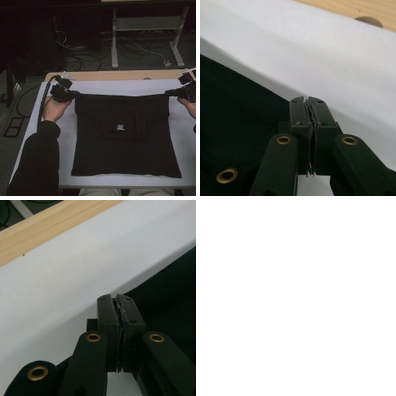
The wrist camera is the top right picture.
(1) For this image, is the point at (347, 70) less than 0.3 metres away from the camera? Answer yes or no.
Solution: yes
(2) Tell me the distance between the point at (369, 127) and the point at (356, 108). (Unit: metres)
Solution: approx 0.024 metres
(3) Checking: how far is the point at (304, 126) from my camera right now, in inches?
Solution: Estimated at 3.0 inches.
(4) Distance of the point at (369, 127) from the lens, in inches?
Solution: Close to 7.5 inches.
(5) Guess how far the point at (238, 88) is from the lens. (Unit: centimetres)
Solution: 20.9 centimetres or so.
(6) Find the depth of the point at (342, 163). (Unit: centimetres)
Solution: Depth: 6.1 centimetres.
